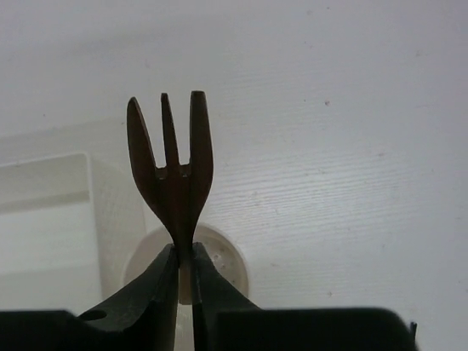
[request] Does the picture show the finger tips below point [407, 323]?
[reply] No.
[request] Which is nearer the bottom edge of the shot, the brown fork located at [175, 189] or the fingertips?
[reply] The fingertips.
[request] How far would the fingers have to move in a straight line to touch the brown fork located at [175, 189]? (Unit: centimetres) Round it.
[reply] 3 cm.
